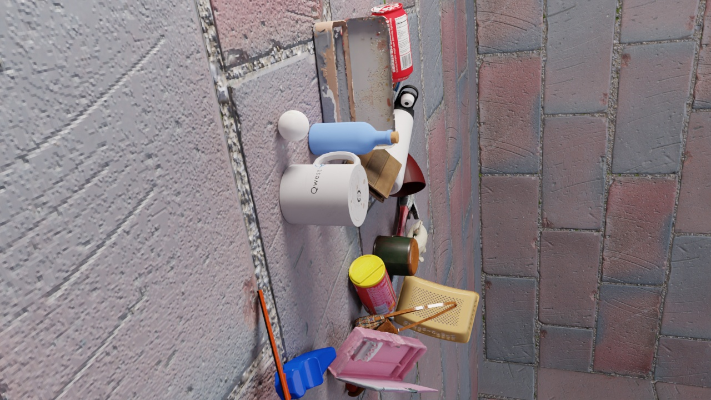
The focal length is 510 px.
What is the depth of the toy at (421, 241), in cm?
118.7
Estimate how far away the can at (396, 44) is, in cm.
102.3
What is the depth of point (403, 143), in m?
1.023
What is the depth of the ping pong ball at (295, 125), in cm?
66.1
